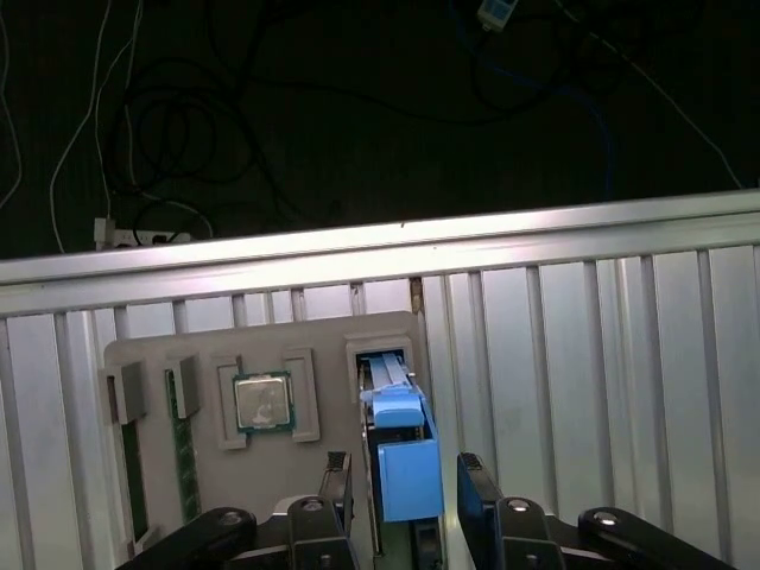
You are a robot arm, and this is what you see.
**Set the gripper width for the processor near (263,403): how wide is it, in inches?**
1.4 in

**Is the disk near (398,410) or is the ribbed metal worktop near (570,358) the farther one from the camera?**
the ribbed metal worktop

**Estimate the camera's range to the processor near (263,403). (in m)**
0.296 m

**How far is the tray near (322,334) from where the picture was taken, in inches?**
12.2 in

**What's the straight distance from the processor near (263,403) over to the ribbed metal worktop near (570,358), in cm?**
20.8 cm

